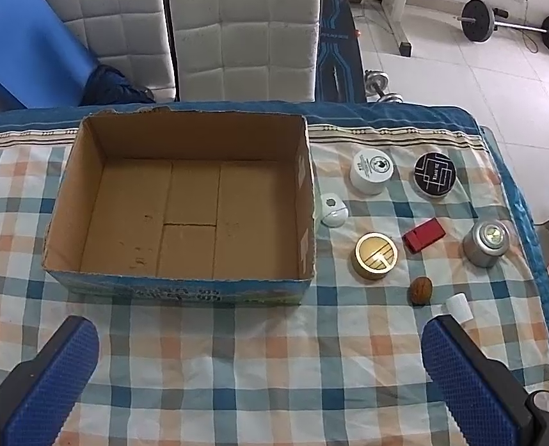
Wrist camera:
Prompt: The point at (9, 120) vs the point at (48, 369): is the first one nearer the camera?
Response: no

Prompt: How much distance separates the camera from the point at (381, 33) (cm)? Tell me briefly.
Response: Close to 198.3 cm.

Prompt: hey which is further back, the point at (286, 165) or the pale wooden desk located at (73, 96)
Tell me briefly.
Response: I can't see the pale wooden desk here.

Prompt: Between the desk located at (142, 383) and the point at (334, 302), which is at greater depth? Tell me briefly.
Response: Probably the point at (334, 302).

